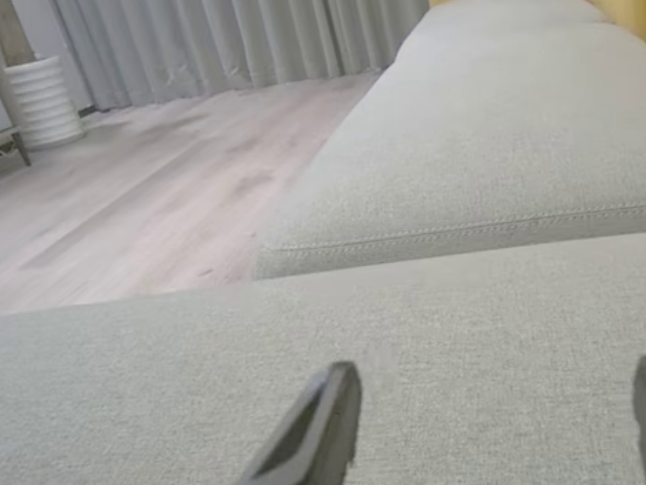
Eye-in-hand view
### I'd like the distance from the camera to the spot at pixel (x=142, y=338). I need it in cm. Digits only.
43.6

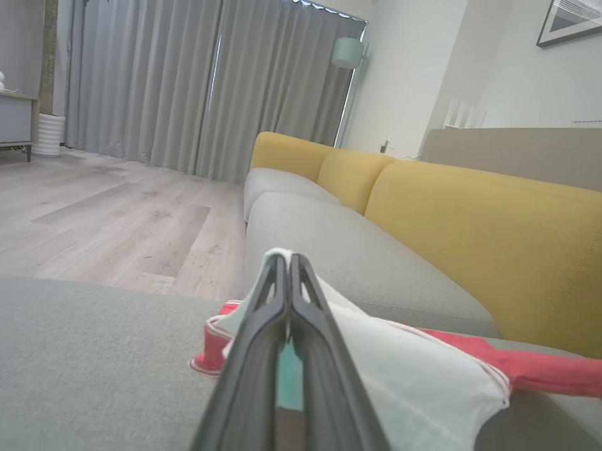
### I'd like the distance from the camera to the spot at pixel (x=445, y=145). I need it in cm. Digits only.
168.2

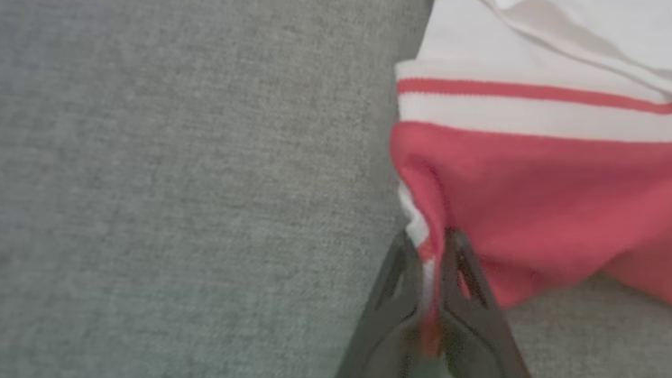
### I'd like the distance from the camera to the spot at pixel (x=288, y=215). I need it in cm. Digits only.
10.6

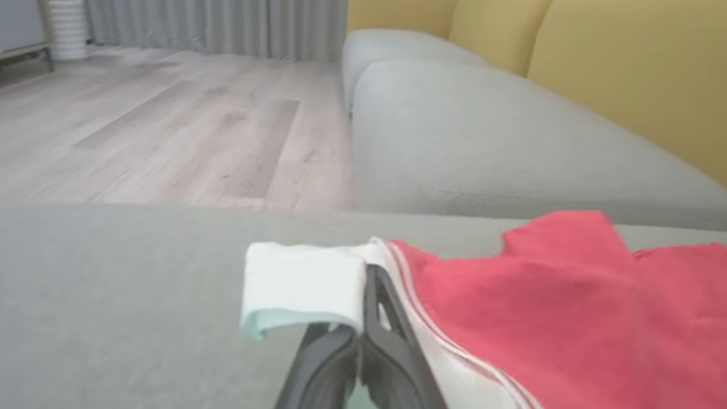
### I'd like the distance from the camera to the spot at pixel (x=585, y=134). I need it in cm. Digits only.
76.2

